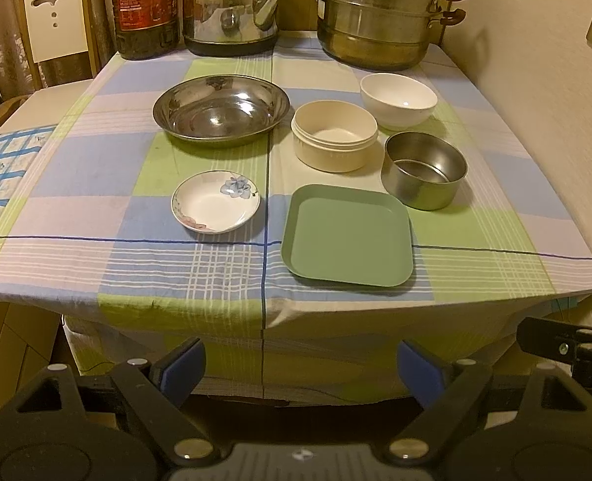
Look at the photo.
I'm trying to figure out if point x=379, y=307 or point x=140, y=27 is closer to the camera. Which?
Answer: Point x=379, y=307
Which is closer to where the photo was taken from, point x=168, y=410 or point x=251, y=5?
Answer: Point x=168, y=410
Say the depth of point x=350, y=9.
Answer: Approximately 629 mm
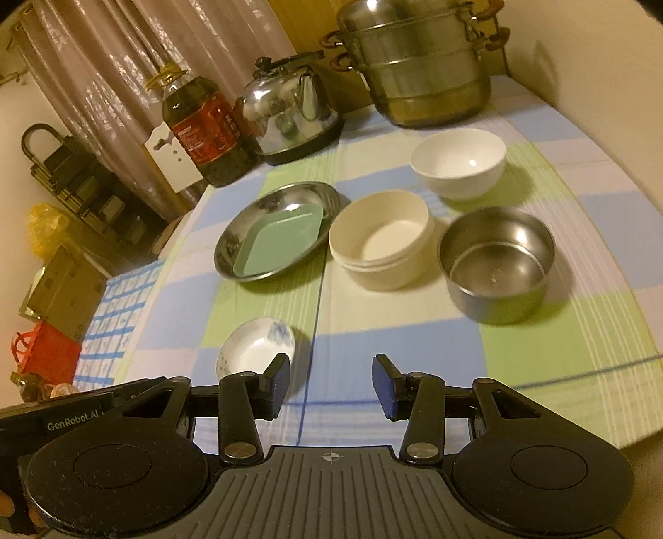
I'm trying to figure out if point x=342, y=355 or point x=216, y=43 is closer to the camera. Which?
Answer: Point x=342, y=355
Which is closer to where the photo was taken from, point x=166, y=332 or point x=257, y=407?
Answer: Point x=257, y=407
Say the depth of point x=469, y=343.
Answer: Approximately 256 mm
